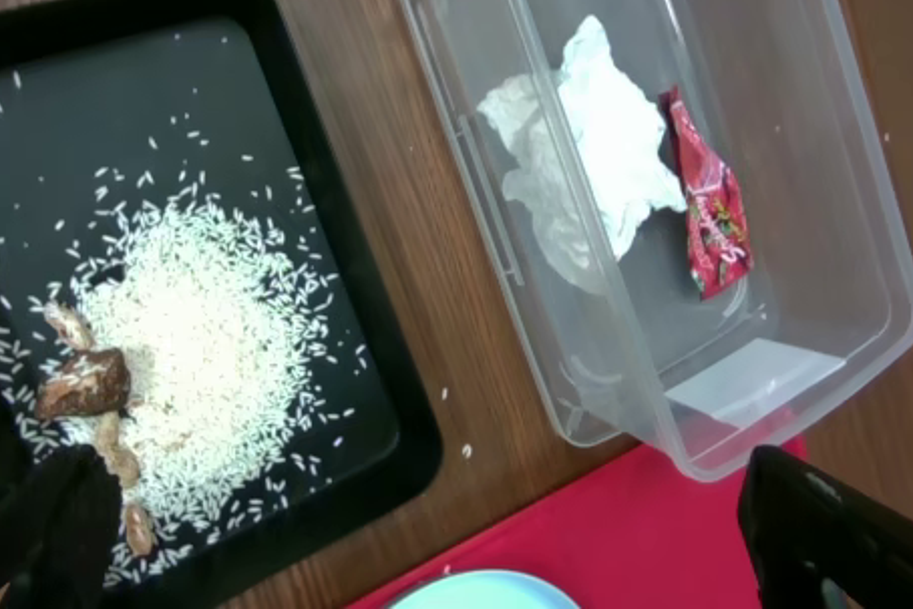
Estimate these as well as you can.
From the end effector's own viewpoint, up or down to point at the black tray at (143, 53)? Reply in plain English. In the wrist camera frame, the gripper points at the black tray by going up.
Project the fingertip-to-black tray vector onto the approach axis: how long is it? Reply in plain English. To be level with the black tray, the gripper must still advance 25.8 cm.
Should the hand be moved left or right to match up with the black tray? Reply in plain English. In this image, the black tray sits on the gripper's left.
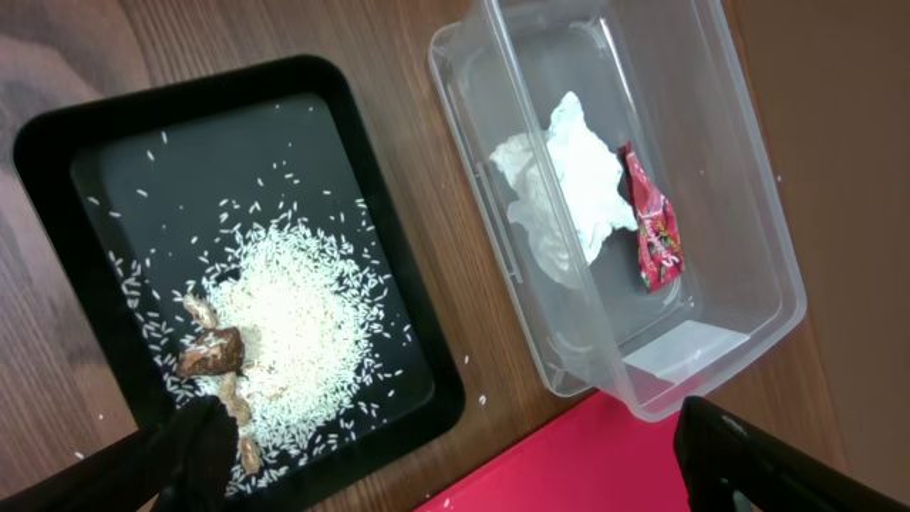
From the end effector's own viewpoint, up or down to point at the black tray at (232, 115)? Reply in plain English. In the wrist camera frame, the gripper points at the black tray by going up.
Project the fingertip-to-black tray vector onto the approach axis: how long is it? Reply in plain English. To be level with the black tray, the gripper must still advance 25.4 cm.
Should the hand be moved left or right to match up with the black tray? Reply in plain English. In this image, the black tray sits on the gripper's left.
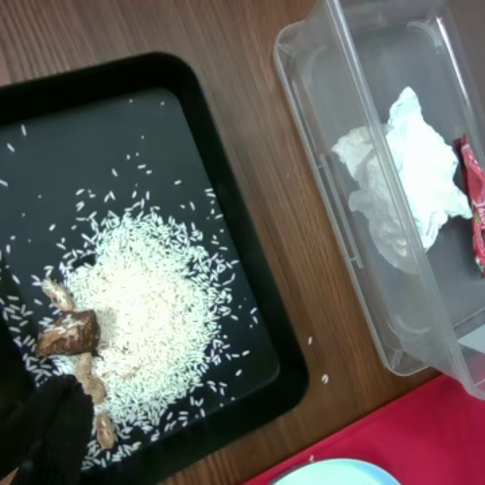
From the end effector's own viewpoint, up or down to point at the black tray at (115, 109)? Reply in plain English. In the wrist camera frame, the gripper points at the black tray by going up.
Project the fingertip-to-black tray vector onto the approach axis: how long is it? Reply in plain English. To be level with the black tray, the gripper must still advance 26.0 cm.
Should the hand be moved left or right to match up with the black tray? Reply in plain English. In this image, the black tray sits on the gripper's left.
